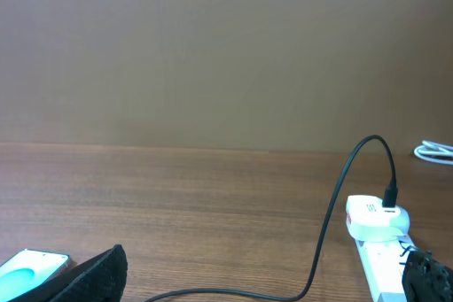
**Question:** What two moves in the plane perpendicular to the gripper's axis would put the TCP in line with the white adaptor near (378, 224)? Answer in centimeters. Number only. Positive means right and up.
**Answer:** (12.8, -13.6)

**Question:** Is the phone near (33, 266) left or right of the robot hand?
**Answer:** left

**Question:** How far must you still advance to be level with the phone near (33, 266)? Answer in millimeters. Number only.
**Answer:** 167

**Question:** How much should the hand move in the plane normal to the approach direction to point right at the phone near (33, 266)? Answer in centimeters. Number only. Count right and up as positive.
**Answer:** (-26.2, -17.1)

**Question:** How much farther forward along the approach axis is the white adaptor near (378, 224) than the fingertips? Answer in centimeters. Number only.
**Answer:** 19.9

